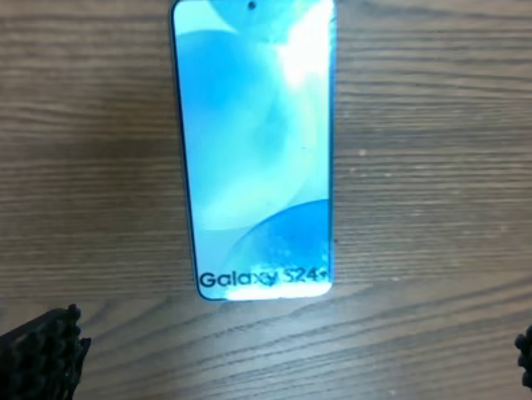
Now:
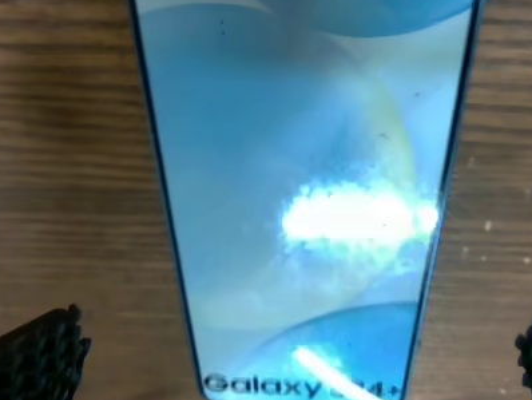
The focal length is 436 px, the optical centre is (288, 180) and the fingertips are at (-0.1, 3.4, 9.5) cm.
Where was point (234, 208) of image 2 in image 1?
[222, 140]
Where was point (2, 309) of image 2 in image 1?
[65, 237]
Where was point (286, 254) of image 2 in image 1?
[251, 169]
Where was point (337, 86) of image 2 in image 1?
[271, 73]
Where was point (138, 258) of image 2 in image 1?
[159, 188]
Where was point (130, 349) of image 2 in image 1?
[149, 264]
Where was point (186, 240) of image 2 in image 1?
[193, 164]
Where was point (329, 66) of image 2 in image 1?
[266, 60]
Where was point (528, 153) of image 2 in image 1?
[374, 107]
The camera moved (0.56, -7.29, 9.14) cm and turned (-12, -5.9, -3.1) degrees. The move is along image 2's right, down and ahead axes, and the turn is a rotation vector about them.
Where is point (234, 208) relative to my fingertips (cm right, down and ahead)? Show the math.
Same point in image 1: (222, 140)
Lens distortion: small
With the camera's turn undone = (222, 140) rotated by (12, 5.9, 3.1) degrees = (271, 43)
Disparity in y = 43 − 208 = -165 px
Pixels from centre = 43 − 180 = -137 px
Depth = (focal length × move down − pixels from centre × move ahead) ÷ disparity = (436 × (-7.29) − (-137) × 9.14) ÷ (-165) = (-3178.44 − (-1252.18)) ÷ (-165) = -1926.26 ÷ (-165) = 11.7 cm
Right of the camera = (x − centre x) × depth ÷ focal length = (234 − 288) × 11.7 ÷ 436 = -1.4 cm
Down from the camera = (y − centre y) × depth ÷ focal length = (208 − 180) × 11.7 ÷ 436 = 0.8 cm
From the fingertips = (right, down, depth) − fingertips = (-1.4, 0.8, 11.7) − (-0.1, 3.4, 9.5) = (-1.3, -2.6, 2.2) cm
Would the fingertips close on that exact spot? no
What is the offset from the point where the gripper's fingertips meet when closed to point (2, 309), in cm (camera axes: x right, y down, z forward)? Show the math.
Same point in image 1: (65, 237)
Lens distortion: small
With the camera's turn undone = (65, 237) rotated by (12, 5.9, 3.1) degrees = (119, 134)
Disparity in y = 134 − 309 = -175 px
Pixels from centre = 134 − 180 = -46 px
Depth = (focal length × move down − pixels from centre × move ahead) ÷ disparity = (436 × (-7.29) − (-46) × 9.14) ÷ (-175) = (-3178.44 − (-420.44)) ÷ (-175) = -2758 ÷ (-175) = 15.8 cm
Right of the camera = (x − centre x) × depth ÷ focal length = (2 − 288) × 15.8 ÷ 436 = -10.4 cm
Down from the camera = (y − centre y) × depth ÷ focal length = (309 − 180) × 15.8 ÷ 436 = 4.7 cm
From the fingertips = (right, down, depth) − fingertips = (-10.4, 4.7, 15.8) − (-0.1, 3.4, 9.5) = (-10.3, 1.3, 6.3) cm
Would the fingertips close on that exact spot? no
